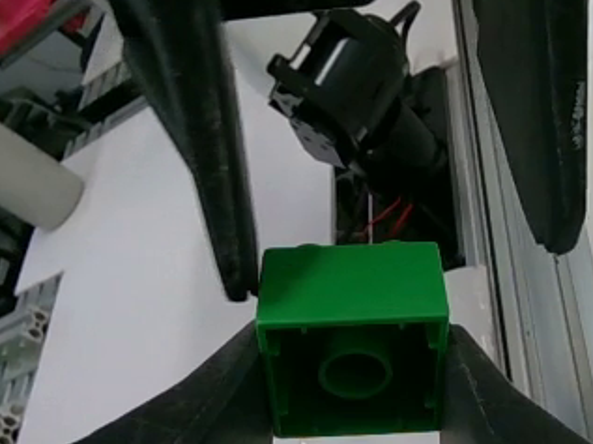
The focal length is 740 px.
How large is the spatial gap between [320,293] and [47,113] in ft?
8.956

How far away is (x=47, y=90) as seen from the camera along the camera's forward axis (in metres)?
2.783

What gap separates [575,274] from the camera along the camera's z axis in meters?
0.428

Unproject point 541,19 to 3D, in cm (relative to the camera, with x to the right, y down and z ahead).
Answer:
(4.0, -3.3, 11.7)

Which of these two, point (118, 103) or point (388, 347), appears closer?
point (388, 347)

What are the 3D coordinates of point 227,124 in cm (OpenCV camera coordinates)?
(-1.1, -1.5, 11.9)

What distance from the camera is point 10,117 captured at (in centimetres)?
264.6

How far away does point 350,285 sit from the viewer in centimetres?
12.9

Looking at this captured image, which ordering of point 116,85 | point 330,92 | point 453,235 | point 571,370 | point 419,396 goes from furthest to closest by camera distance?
point 116,85 → point 453,235 → point 330,92 → point 571,370 → point 419,396

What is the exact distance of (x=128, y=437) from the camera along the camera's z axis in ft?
0.290

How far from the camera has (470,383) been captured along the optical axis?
10.4 cm

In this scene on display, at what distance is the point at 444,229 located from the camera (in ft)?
1.663

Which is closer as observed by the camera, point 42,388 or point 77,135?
point 42,388

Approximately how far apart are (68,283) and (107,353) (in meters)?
0.153

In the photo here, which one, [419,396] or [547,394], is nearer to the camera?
[419,396]

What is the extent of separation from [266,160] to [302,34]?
25.2 centimetres

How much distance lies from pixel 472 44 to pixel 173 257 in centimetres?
34.3

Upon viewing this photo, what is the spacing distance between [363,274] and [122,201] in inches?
29.75

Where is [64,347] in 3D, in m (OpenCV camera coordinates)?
(-0.232, 0.127, 0.769)

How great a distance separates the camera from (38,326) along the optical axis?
811mm

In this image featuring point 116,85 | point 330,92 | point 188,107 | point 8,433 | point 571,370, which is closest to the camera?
point 188,107

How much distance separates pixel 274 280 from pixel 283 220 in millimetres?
510

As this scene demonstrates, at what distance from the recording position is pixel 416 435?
433 millimetres
